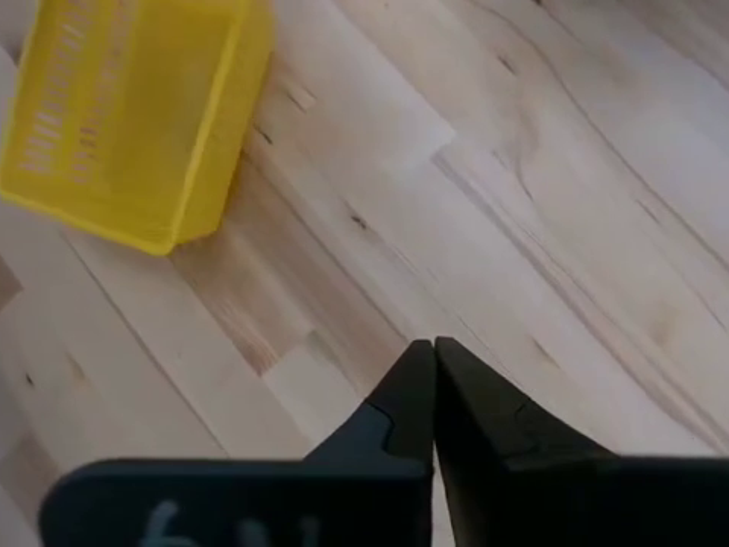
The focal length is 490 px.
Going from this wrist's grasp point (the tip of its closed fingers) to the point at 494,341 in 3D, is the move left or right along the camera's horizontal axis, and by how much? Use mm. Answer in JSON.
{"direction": "right", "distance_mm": 54}

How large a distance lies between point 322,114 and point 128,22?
14.5 cm

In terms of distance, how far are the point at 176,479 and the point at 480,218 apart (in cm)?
24.8

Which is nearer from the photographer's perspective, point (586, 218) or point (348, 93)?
point (586, 218)

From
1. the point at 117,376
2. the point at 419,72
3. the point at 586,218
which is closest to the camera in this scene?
the point at 586,218

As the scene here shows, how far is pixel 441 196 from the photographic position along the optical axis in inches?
10.68

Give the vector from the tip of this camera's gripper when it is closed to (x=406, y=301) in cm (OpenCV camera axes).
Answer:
(0.8, -0.4, 16.3)

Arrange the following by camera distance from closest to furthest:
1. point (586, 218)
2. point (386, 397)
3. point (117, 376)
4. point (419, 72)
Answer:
point (386, 397)
point (586, 218)
point (419, 72)
point (117, 376)

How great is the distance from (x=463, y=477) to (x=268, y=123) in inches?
10.23

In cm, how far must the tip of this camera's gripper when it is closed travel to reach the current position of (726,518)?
7.6

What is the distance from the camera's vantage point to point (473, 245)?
0.873ft

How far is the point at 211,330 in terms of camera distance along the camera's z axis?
11.57 inches

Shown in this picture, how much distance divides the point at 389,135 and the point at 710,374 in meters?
0.209

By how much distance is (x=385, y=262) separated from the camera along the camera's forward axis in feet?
0.904

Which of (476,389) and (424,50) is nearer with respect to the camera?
(476,389)

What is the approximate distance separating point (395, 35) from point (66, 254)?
24.3cm

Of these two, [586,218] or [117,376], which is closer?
[586,218]

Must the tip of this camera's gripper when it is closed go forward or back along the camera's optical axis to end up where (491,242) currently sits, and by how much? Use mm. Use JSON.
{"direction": "forward", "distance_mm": 156}

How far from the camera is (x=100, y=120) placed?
1.040ft

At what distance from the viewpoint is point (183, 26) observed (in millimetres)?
309

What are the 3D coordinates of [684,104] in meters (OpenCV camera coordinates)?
(0.166, -0.088, 0.248)

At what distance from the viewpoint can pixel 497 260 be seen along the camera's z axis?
26.3 cm

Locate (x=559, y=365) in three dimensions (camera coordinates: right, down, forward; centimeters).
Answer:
(10.2, 4.8, 25.3)

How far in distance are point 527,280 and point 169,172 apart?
221 millimetres

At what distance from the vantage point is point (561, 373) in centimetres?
25.3

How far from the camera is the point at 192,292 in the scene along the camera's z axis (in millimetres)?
298

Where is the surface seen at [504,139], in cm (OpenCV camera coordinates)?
(7.7, -7.3, 26.6)
